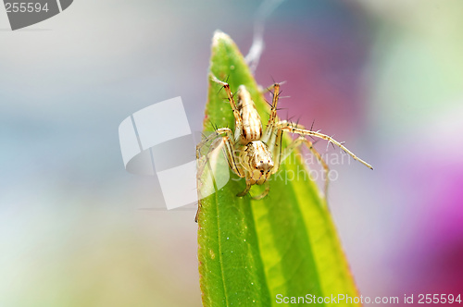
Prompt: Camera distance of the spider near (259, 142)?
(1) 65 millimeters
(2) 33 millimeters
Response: 1

